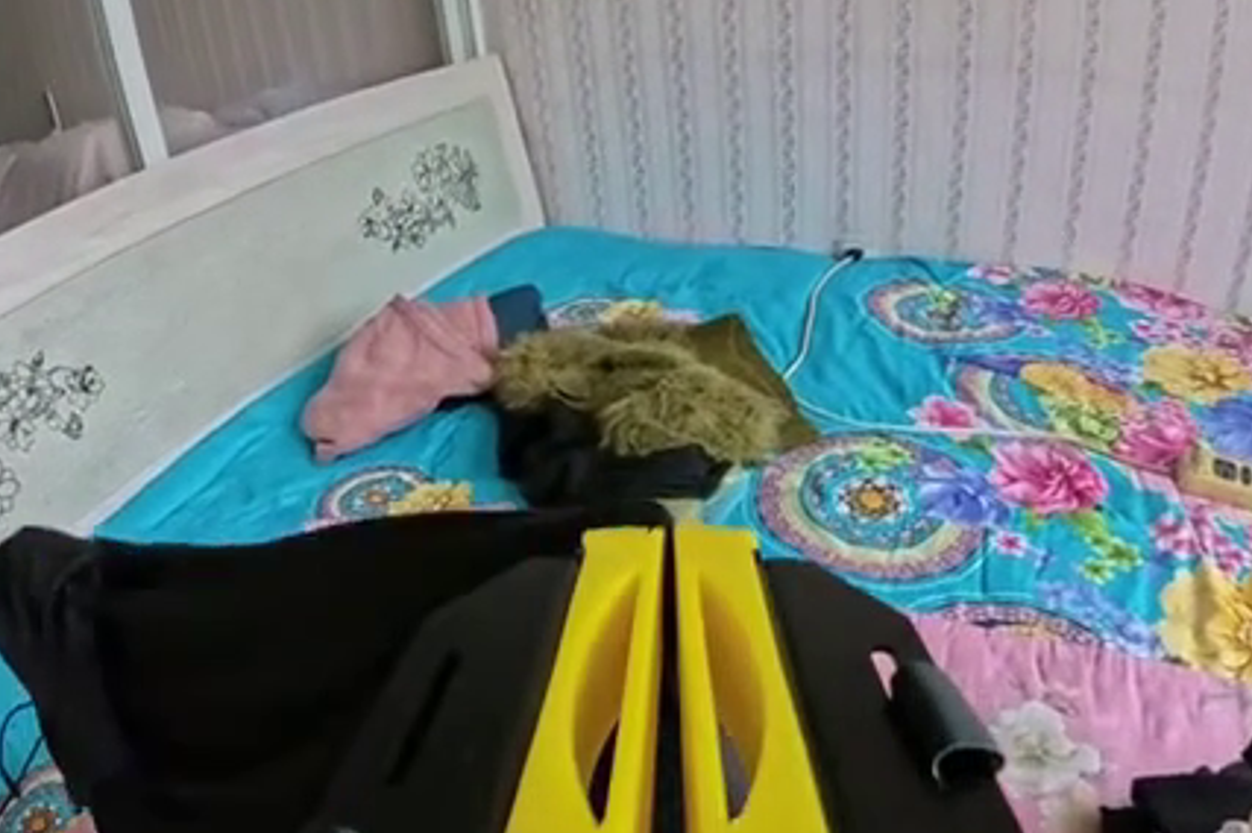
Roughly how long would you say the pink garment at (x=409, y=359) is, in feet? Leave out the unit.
1.4
